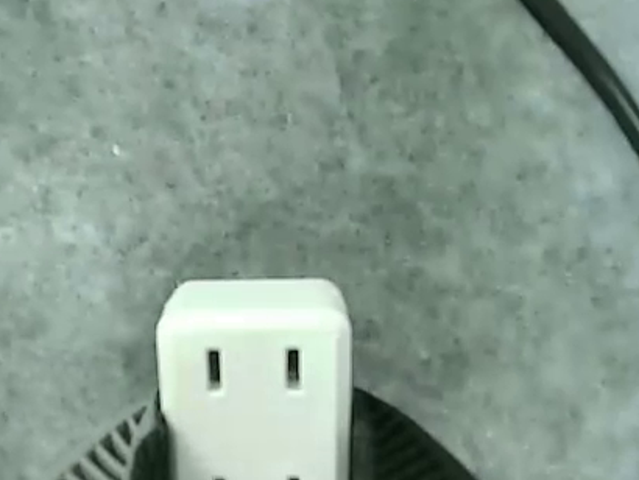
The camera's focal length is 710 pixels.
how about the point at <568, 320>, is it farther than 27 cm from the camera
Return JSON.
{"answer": false}
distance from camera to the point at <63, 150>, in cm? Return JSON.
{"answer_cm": 11.7}
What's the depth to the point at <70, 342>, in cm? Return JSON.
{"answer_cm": 12.0}
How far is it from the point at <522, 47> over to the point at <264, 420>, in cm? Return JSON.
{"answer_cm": 8.2}
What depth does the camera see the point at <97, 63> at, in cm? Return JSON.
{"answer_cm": 11.7}
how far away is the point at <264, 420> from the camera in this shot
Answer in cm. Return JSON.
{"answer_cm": 10.3}
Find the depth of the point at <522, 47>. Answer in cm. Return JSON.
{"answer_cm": 13.5}
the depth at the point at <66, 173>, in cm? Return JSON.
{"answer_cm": 11.7}
